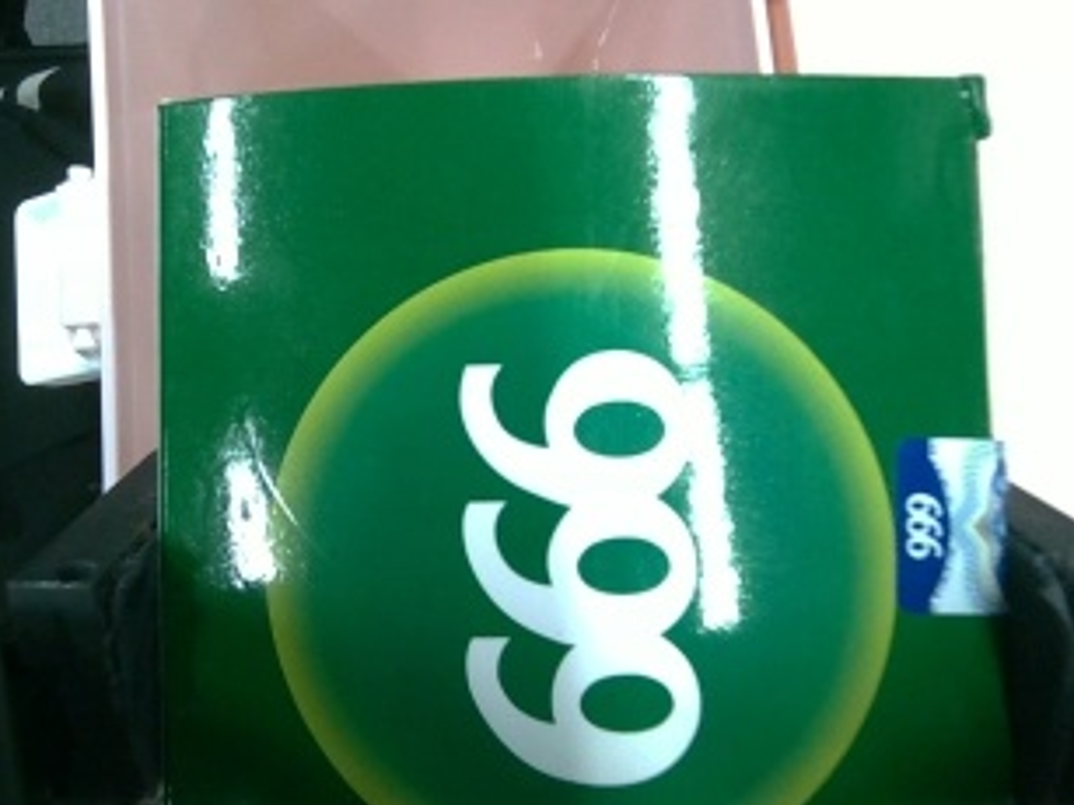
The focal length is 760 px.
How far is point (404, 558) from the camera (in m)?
0.067
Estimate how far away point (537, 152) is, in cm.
6.7
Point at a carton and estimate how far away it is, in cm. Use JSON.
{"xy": [578, 316], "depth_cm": 6.7}
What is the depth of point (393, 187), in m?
0.067
